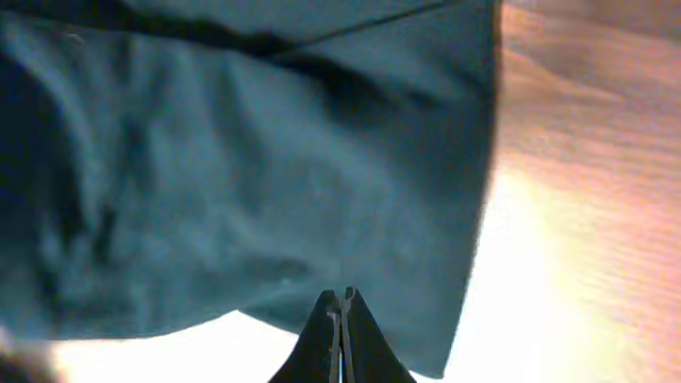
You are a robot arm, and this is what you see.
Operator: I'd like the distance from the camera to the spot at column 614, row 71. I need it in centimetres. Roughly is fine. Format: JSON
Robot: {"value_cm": 13}
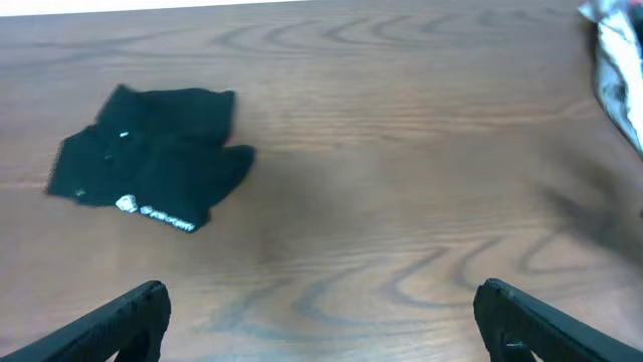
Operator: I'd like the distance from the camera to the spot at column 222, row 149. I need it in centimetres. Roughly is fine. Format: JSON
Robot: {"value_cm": 43}
